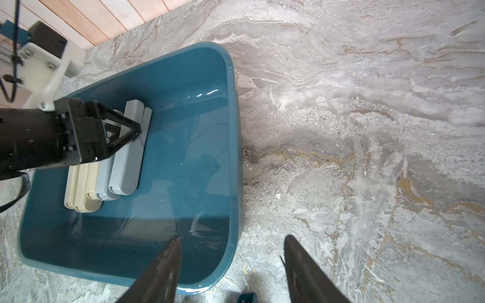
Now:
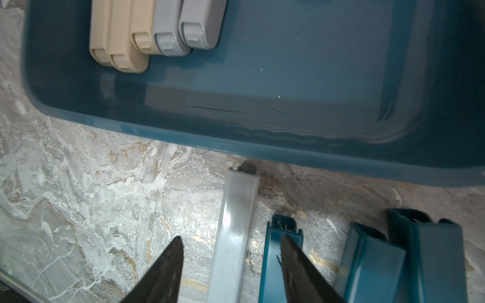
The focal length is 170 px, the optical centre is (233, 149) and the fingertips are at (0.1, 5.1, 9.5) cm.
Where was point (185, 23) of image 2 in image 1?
[111, 186]
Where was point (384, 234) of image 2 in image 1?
out of view
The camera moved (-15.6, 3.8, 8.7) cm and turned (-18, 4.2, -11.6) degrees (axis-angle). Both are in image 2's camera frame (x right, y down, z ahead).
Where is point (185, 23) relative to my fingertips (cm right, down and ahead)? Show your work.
In image 1: (111, 186)
Lens distortion: small
Corrected for the turn = (111, 186) rotated by (18, -4.2, 11.6) degrees = (91, 105)
Disparity in x = 91 - 185 = -94 px
Pixels from centre = 91 - 233 = -142 px
Depth = (focal length * move right - pixels from centre * move ahead) / disparity = (170 * (-15.6) - (-142) * 8.7) / (-94) = (-2652 - (-1235.4)) / (-94) = -1416.6 / (-94) = 15.1 cm
Right of the camera ~ -4.2 cm
Down from the camera ~ -10.5 cm
Offset = (right, down, depth) - fingertips = (-4.2, -10.5, 15.1) - (0.1, 5.1, 9.5) = (-4.3, -15.6, 5.6) cm
Between the fingers? no
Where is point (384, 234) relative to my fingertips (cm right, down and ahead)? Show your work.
In image 1: out of view, so can't triangulate
Depth ~ 14.0 cm
Right of the camera ~ 12.5 cm
Down from the camera ~ 6.6 cm
Offset = (right, down, depth) - fingertips = (12.5, 6.6, 14.0) - (0.1, 5.1, 9.5) = (12.4, 1.5, 4.5) cm
Between the fingers? no
